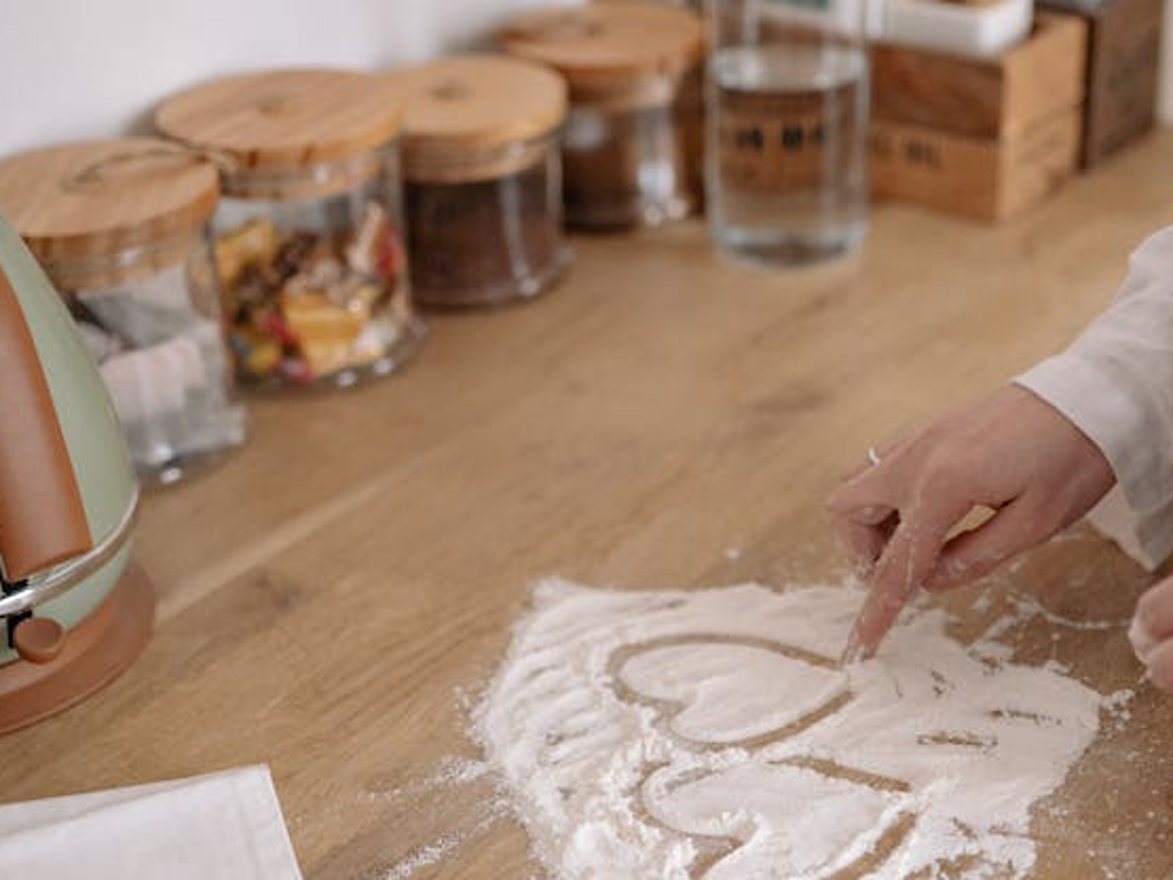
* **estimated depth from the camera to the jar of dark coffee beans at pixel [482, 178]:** 144.1 cm
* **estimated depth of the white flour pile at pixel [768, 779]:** 110.9 cm
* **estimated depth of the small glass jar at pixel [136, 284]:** 127.3 cm
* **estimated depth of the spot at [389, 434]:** 135.2 cm
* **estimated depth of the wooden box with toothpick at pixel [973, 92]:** 157.4 cm
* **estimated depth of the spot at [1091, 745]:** 112.6 cm
